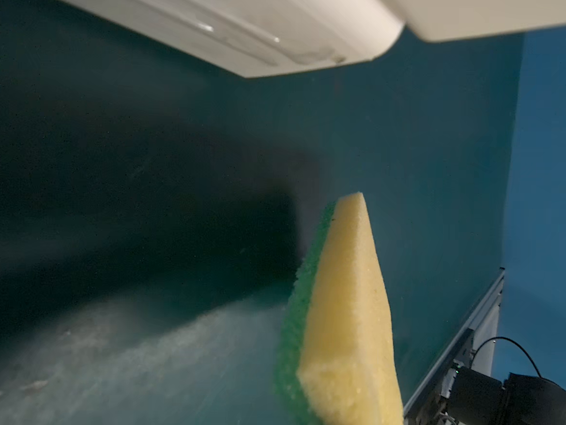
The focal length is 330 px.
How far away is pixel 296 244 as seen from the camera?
0.173 meters

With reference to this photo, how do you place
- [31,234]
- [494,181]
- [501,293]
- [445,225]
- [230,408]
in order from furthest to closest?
[501,293]
[494,181]
[445,225]
[230,408]
[31,234]

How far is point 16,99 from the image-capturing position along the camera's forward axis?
10.0 centimetres

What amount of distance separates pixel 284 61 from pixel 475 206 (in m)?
0.376

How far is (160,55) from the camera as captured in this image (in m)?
0.120

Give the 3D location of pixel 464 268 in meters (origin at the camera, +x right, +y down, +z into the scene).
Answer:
(0.235, 0.068, 0.384)

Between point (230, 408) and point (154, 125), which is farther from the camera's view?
point (230, 408)

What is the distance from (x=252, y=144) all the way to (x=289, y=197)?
32mm

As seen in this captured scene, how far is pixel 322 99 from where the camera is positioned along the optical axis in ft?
0.565

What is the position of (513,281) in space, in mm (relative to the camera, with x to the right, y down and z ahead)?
(432, 122, 539)

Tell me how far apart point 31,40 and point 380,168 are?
6.98 inches

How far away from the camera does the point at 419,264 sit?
287mm

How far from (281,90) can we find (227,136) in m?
0.035

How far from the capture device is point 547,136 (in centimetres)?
45.7

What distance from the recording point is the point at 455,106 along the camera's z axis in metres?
0.292

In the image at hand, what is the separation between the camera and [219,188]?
14.0cm

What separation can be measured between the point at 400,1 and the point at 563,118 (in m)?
0.560

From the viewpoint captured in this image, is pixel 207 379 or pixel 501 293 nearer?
pixel 207 379

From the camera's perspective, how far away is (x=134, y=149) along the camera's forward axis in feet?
0.390

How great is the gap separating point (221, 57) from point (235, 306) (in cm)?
9.5

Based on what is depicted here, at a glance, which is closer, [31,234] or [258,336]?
[31,234]

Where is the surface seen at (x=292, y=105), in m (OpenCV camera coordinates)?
(0.006, -0.047, 0.159)

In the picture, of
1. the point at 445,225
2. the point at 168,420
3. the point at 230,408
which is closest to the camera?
the point at 168,420
